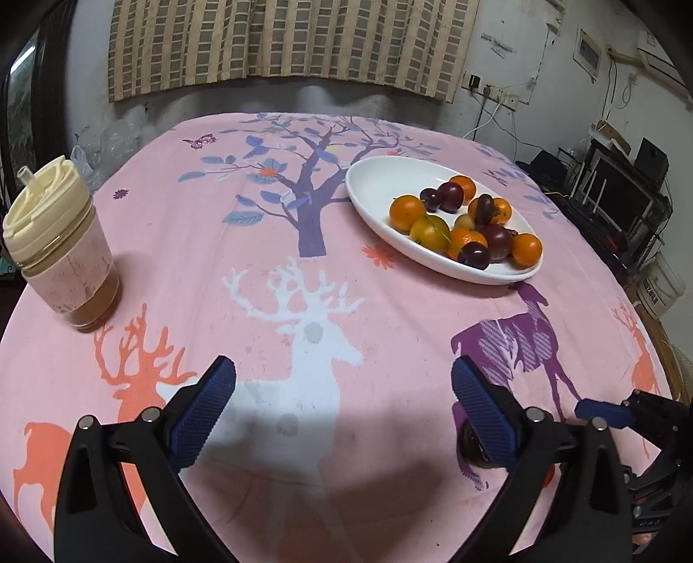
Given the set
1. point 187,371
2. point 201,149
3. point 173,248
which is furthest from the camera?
point 201,149

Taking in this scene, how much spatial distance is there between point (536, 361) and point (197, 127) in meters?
0.679

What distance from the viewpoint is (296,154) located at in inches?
14.78

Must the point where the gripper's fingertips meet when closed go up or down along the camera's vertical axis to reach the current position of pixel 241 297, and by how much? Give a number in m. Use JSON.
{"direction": "up", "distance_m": 0.026}

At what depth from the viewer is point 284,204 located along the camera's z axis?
28.0 centimetres

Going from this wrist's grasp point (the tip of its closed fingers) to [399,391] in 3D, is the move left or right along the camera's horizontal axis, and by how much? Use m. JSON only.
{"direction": "right", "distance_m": 0.037}

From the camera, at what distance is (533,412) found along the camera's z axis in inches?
2.48

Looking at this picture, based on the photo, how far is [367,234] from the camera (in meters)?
0.261

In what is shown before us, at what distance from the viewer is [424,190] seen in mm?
302

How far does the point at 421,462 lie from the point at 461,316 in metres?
0.124

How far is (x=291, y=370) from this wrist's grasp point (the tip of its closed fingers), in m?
0.047

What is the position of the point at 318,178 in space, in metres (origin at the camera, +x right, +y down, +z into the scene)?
(-0.032, -0.140, 0.330)

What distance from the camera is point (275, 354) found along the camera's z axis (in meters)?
0.165

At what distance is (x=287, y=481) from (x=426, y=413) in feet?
0.311

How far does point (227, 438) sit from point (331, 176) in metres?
0.323

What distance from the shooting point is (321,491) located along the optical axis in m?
0.111

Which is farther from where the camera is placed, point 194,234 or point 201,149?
point 201,149

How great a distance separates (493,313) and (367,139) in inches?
16.56

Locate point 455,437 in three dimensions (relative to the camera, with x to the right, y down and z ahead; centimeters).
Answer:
(7.3, 9.8, 14.0)

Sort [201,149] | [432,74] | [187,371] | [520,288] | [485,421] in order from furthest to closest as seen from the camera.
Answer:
[432,74] > [201,149] > [520,288] > [187,371] > [485,421]

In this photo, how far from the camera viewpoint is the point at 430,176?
0.369 meters

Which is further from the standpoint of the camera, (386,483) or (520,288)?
(520,288)

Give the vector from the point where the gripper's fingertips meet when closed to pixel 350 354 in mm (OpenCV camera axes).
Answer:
(5, 11, 43)

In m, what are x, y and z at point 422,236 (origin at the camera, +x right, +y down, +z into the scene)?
(0.069, -0.042, 0.223)

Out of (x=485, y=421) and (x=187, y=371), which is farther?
(x=187, y=371)

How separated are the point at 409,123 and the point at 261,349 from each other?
1151mm

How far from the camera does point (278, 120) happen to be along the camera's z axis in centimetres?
49.6
